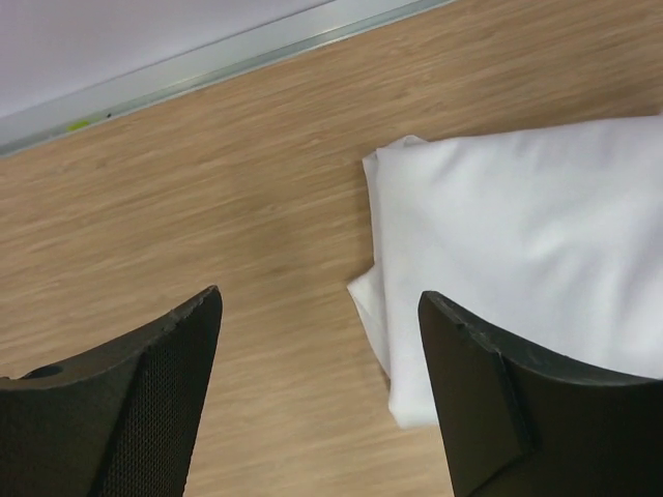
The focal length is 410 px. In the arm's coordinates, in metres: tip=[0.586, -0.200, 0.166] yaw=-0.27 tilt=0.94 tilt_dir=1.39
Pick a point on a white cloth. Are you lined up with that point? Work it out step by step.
White cloth: at (532, 227)
Going straight down, the gripper lands at: (347, 287)
Offset right in the picture ≈ 0.119 m
Offset up in the picture ≈ 0.039 m
Picture right, in the arm's axes = (cos(yaw), sin(yaw)) = (cos(-0.27), sin(-0.27)) = (0.964, -0.267)
Picture up, in the arm's axes = (-sin(yaw), cos(yaw)) = (0.267, 0.964)
Move = offset right × picture right + offset up × picture up = 0.119 × (0.964, -0.267) + 0.039 × (0.267, 0.964) = (0.125, 0.006) m
New position = tip + move = (0.586, -0.200) + (0.125, 0.006) = (0.711, -0.194) m
Distance to move = √(0.125² + 0.006²) = 0.125 m
Lined up (within 0.02 m)? 0.125 ≥ 0.02, so no
